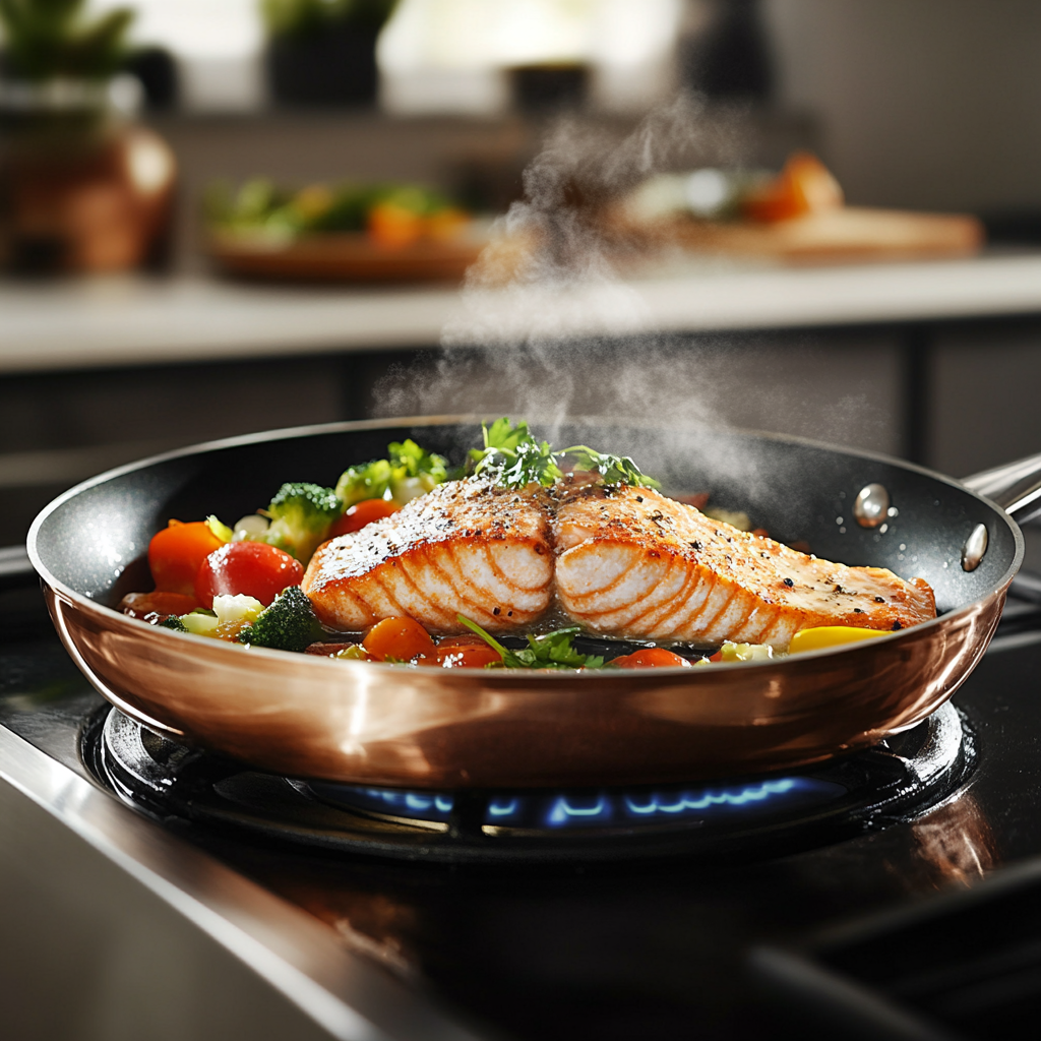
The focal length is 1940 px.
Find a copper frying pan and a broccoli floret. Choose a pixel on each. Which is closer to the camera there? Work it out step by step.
Copper frying pan: at (531, 702), depth ≈ 43.8 cm
Broccoli floret: at (393, 476), depth ≈ 64.6 cm
Compare the depths: 43.8 < 64.6
Answer: copper frying pan
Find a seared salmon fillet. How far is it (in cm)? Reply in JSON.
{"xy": [706, 575], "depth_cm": 57.0}
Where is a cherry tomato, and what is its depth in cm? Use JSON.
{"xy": [247, 572], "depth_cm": 58.8}
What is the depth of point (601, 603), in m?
0.579
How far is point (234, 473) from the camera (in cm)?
65.2
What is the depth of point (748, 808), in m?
0.474
